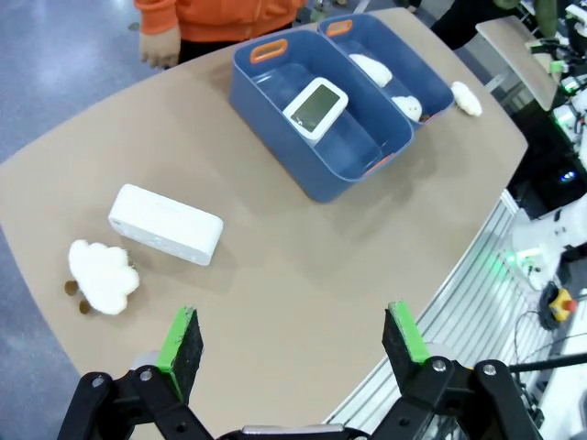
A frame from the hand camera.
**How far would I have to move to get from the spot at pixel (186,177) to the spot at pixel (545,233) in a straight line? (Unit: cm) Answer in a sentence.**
A straight line from the spot at pixel (186,177) to the spot at pixel (545,233) would be 91.2 cm long.

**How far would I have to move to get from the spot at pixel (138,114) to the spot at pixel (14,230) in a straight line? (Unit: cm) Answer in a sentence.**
A straight line from the spot at pixel (138,114) to the spot at pixel (14,230) would be 26.5 cm long.

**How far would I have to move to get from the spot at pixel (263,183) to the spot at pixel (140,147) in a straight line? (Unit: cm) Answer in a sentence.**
A straight line from the spot at pixel (263,183) to the spot at pixel (140,147) would be 19.8 cm long.

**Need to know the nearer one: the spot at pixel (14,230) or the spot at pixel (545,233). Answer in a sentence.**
In the depth comparison of the spot at pixel (14,230) and the spot at pixel (545,233), the closer one is the spot at pixel (14,230).

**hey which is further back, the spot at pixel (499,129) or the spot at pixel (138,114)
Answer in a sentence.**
Of the spot at pixel (499,129) and the spot at pixel (138,114), the more remote from the camera is the spot at pixel (499,129).

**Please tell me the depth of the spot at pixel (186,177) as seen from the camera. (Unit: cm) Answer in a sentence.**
The spot at pixel (186,177) has a depth from the camera of 46.5 cm.

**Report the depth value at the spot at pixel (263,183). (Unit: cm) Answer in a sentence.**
The spot at pixel (263,183) is at a depth of 50.0 cm.

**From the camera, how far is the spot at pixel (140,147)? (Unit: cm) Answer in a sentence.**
The camera sees the spot at pixel (140,147) at a depth of 45.6 cm.

